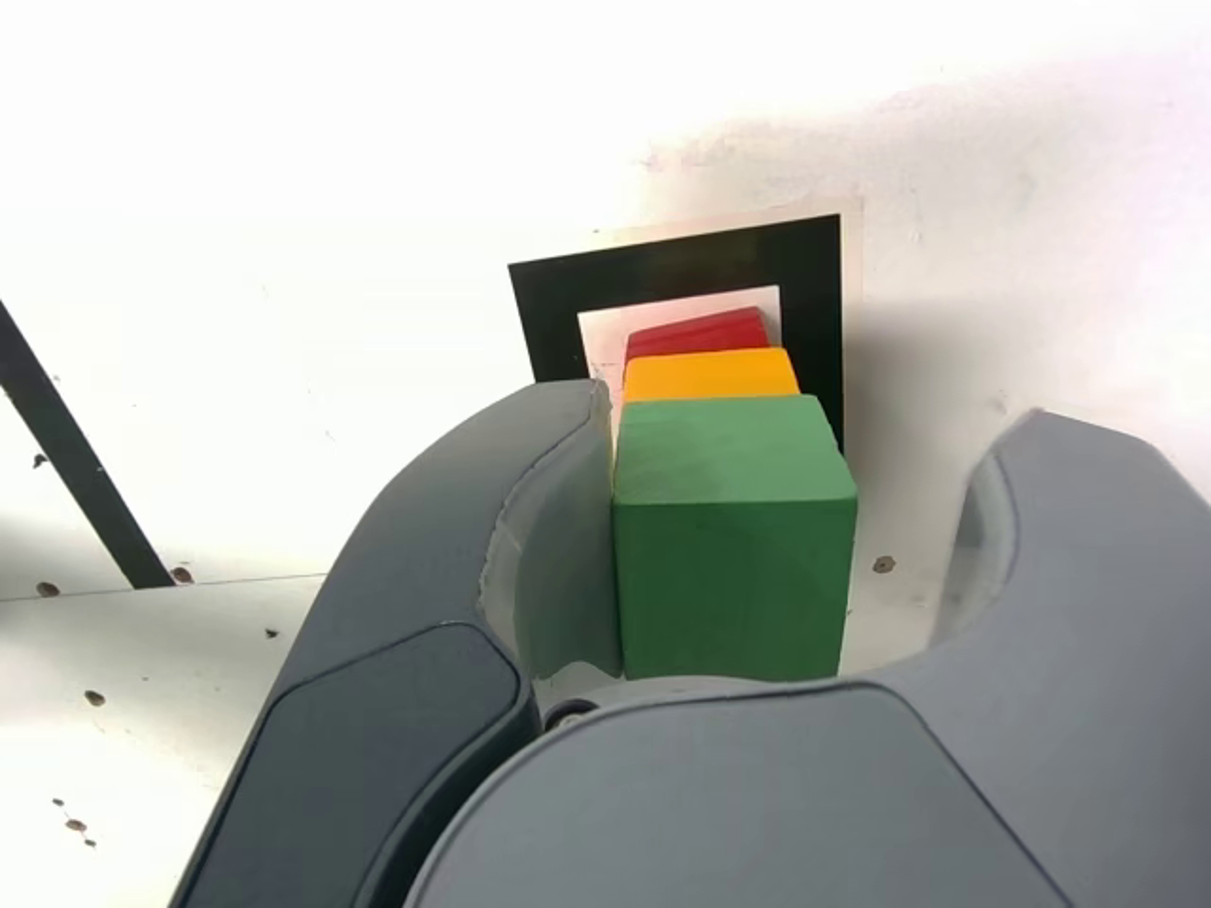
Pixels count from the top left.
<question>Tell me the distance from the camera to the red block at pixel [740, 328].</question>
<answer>~21 cm</answer>
